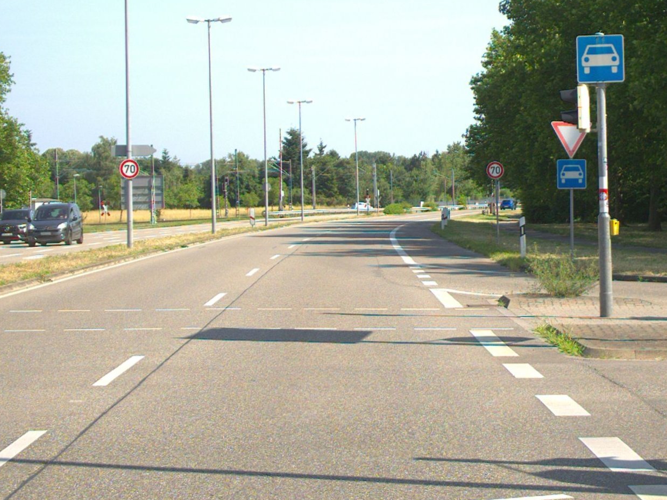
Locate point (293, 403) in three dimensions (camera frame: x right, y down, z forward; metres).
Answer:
(-0.30, 1.14, 13.87)

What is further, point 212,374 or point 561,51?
point 561,51

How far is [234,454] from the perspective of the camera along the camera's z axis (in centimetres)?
1112

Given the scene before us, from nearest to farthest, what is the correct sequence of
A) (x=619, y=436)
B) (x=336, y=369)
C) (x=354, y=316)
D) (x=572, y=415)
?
(x=619, y=436)
(x=572, y=415)
(x=336, y=369)
(x=354, y=316)

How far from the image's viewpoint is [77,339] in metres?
20.4

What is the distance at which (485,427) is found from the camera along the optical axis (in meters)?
12.3

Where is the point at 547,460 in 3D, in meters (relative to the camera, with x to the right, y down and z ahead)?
(1.26, 1.23, 10.82)

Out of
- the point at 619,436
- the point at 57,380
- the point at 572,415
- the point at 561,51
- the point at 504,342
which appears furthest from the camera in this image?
the point at 561,51

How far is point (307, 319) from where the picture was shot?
23480 millimetres

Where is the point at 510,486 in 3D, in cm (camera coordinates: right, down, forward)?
(94, 125, 979)

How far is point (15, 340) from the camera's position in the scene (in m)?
20.4

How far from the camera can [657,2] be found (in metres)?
64.5

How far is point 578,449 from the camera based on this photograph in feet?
37.0

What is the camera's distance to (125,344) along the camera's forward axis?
19646 millimetres

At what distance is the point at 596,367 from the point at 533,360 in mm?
825

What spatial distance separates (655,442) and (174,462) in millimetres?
3050

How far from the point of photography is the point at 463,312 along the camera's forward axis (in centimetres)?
2531

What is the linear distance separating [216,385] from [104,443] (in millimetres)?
3746

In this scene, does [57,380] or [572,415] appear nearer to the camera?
[572,415]

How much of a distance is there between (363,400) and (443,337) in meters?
6.59

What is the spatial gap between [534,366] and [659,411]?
3.69 meters

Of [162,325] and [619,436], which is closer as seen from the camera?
[619,436]

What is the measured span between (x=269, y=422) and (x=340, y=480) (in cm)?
263
